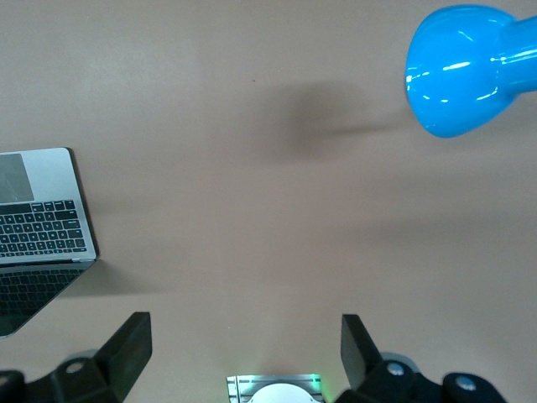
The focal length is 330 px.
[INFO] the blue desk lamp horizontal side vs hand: Right.
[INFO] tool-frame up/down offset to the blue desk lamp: Up 6.5 inches.
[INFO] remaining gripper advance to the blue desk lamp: 4.5 inches.
